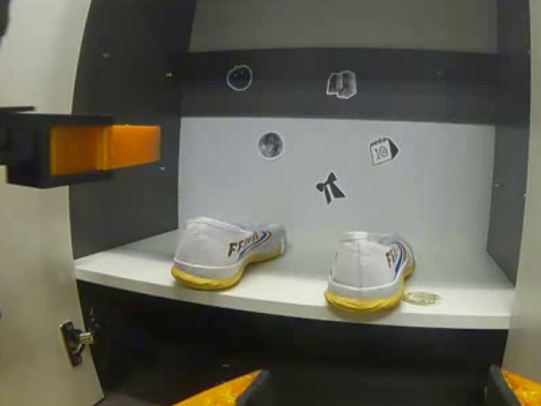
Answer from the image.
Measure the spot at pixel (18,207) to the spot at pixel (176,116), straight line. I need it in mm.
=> 350 mm.
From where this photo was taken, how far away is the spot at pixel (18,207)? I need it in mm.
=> 373 mm.
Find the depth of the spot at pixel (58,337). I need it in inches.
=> 16.4 in.
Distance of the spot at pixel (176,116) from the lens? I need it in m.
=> 0.670 m.
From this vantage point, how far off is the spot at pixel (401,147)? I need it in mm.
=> 585 mm.
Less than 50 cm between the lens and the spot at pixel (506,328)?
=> Yep.
